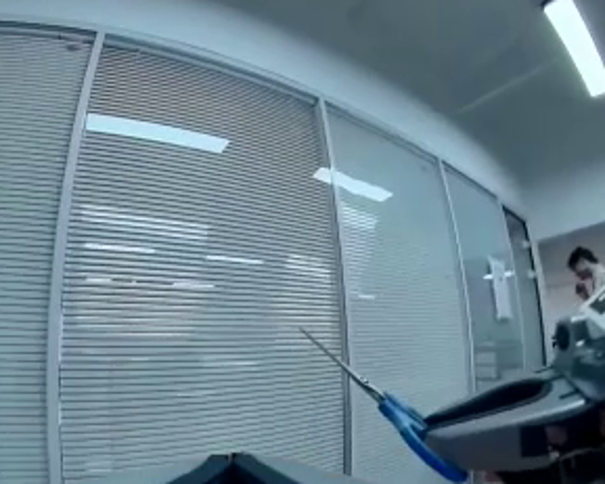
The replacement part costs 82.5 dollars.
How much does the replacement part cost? 82.5 dollars
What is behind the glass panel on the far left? Horizontal blinds are behind the glass panel.
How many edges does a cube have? 12 edges
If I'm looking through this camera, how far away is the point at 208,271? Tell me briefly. Somewhere near 1.074 m.
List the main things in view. Scissors, robot arm, glass panels, blinds, ceiling light, person
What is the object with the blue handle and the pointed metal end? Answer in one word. Scissors
